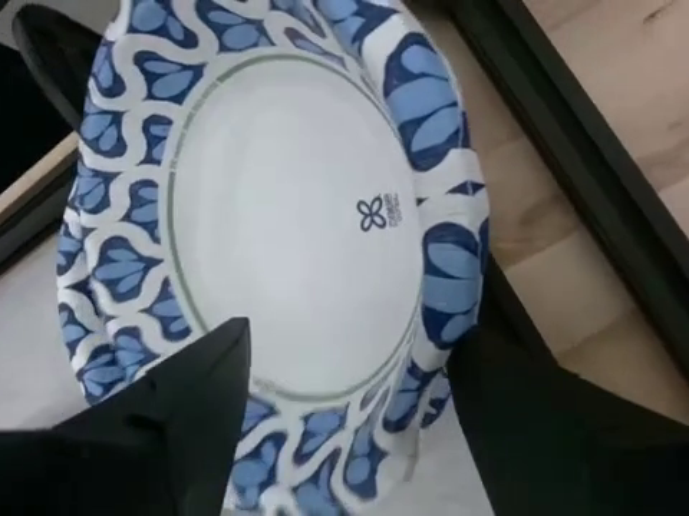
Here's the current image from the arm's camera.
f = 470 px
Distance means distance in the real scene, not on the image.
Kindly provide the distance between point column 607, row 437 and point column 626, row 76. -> 169 millimetres.
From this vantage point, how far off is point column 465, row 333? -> 101 millimetres.
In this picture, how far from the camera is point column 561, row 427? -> 68 millimetres.
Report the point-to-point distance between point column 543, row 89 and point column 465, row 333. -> 120 millimetres.
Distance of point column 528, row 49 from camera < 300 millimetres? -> Yes.
